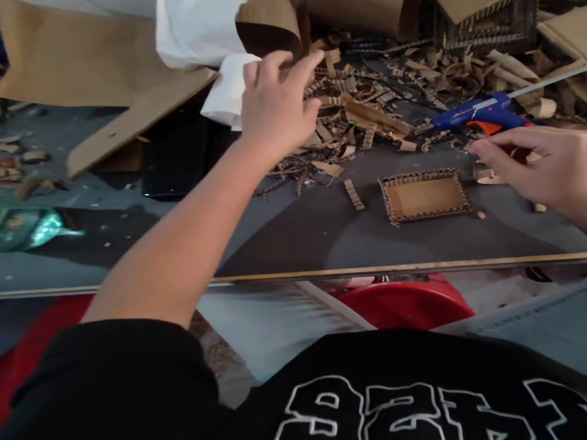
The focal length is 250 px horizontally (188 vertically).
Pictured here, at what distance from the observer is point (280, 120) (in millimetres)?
262

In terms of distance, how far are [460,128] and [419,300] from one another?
16.84 inches

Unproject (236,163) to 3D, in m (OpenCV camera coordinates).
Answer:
(-0.051, -0.073, 0.267)

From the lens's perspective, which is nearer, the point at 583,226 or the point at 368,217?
the point at 583,226

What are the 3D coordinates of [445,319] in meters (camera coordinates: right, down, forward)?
(0.306, 0.271, 0.458)

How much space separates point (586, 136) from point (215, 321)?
1.813 ft

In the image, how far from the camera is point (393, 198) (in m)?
0.287

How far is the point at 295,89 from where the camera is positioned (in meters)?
0.259

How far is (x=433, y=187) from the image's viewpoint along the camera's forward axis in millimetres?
274

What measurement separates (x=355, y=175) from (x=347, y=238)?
0.365 feet

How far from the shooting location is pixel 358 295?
0.507 meters

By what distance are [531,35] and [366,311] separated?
65.5 centimetres

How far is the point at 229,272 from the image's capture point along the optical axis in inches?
17.31

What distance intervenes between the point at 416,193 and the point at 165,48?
1.415ft

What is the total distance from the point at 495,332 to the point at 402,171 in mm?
337

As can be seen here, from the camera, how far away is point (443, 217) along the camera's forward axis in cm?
26.5

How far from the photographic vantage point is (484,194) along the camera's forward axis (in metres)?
0.258

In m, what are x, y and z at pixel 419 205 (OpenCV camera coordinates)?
(0.151, -0.022, 0.277)

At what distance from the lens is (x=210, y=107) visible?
1.276 feet
